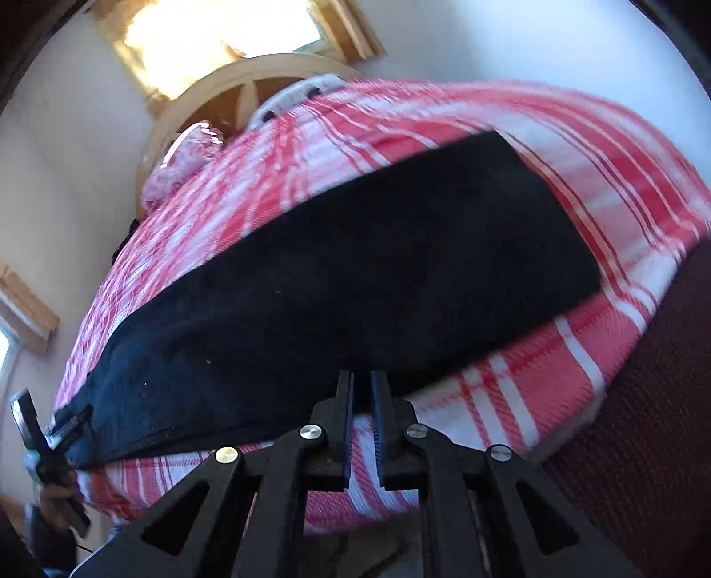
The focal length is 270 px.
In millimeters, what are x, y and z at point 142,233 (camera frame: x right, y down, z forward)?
(-945, -320, 891)

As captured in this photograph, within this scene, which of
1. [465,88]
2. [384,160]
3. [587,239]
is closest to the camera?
[587,239]

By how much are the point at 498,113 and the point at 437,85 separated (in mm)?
522

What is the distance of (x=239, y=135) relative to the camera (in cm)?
134.9

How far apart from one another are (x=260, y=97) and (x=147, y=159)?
90.8 cm

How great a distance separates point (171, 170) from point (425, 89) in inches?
50.31

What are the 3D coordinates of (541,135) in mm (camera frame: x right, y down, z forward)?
(142, -132, 146)

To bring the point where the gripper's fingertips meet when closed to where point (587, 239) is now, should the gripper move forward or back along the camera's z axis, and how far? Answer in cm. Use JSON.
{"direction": "back", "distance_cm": 2.4}

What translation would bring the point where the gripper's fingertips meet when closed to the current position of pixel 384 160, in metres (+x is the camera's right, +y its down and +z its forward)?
(0.018, -0.148, 0.058)

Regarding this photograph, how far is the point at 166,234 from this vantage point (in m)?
0.539

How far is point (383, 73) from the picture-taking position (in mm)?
1333

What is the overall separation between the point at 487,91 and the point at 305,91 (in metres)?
1.202

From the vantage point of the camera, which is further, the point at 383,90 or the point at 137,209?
the point at 137,209

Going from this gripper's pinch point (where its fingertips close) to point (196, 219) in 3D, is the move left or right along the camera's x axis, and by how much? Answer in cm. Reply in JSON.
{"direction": "left", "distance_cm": 32.5}

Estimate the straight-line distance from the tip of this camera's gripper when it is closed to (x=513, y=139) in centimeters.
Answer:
19.7

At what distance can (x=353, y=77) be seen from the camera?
1.291m

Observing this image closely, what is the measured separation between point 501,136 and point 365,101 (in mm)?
649

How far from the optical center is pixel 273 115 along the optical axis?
113.3 centimetres

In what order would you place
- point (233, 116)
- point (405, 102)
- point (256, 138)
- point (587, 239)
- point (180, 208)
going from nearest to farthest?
1. point (587, 239)
2. point (405, 102)
3. point (180, 208)
4. point (256, 138)
5. point (233, 116)

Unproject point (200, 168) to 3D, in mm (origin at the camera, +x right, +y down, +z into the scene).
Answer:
(-790, -688, 1074)

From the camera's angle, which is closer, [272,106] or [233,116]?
[272,106]

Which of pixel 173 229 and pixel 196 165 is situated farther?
pixel 196 165

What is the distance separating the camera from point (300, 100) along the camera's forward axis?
110.2 centimetres

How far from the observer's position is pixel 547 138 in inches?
5.62

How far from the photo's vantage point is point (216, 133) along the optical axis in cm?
123.7

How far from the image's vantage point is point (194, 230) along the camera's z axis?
401 mm

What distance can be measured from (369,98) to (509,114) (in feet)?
2.003
